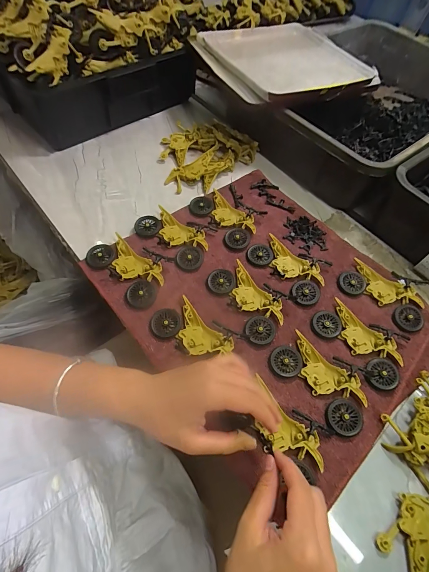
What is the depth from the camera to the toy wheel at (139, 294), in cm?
37.6
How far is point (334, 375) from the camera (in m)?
0.337
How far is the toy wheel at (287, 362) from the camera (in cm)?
34.9
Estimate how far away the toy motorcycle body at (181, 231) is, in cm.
43.6
